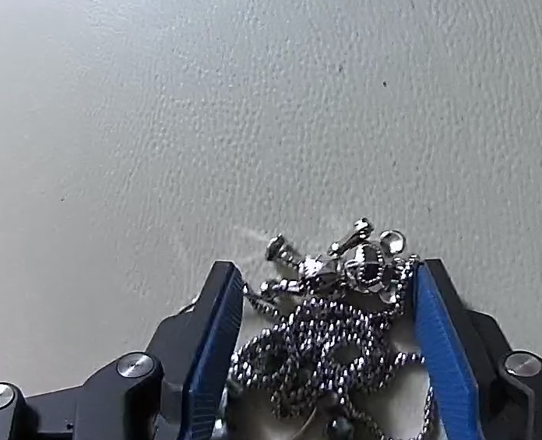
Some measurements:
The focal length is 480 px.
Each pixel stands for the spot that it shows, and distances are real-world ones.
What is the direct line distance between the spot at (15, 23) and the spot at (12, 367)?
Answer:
I'd say 148 millimetres.
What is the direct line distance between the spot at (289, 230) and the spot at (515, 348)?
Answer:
I'd say 71 millimetres.
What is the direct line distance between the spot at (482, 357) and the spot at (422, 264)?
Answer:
I'd say 39 millimetres.
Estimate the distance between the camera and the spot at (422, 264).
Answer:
I'd estimate 117 millimetres.
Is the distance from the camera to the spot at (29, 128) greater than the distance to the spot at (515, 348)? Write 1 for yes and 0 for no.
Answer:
1
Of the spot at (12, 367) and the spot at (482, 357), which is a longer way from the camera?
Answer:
The spot at (12, 367) is more distant.
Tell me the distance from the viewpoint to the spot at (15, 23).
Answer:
185 millimetres.
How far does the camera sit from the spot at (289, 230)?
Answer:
137 millimetres.
